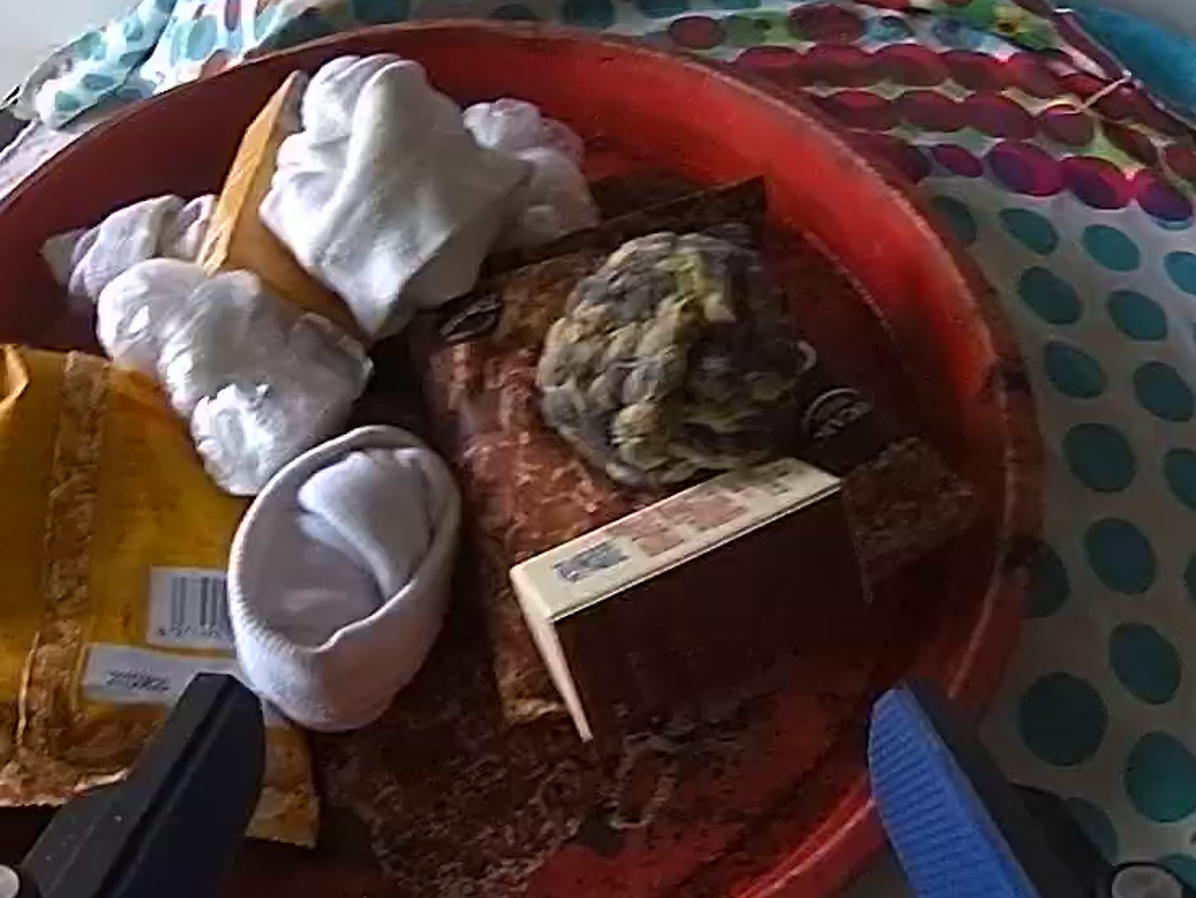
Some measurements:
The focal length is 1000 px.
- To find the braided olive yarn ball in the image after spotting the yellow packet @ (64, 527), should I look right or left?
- right
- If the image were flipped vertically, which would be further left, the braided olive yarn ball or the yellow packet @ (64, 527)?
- the yellow packet
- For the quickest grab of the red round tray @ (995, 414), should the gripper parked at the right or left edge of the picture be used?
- right
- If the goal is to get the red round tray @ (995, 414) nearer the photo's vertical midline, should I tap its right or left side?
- right
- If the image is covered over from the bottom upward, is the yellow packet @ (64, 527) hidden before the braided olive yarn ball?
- yes
